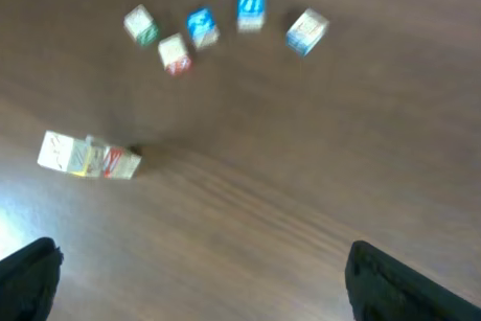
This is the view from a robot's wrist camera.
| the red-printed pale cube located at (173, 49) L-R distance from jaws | Left by 0.038 m |
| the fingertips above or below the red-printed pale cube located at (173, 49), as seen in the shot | Below |
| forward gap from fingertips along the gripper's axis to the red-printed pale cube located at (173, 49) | 0.363 m |
